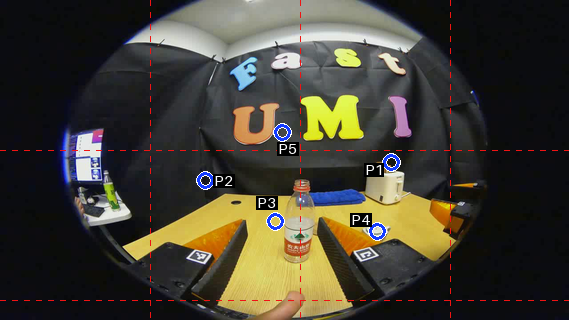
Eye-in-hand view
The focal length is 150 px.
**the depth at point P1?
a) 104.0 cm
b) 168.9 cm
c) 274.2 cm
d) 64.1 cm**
d

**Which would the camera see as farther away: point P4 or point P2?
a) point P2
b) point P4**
a

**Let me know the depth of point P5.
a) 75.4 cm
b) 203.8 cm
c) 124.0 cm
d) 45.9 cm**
a

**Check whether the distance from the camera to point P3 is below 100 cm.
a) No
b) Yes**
b

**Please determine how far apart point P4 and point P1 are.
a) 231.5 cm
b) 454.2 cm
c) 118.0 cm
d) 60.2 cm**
d

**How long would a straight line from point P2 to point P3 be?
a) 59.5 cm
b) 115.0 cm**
a

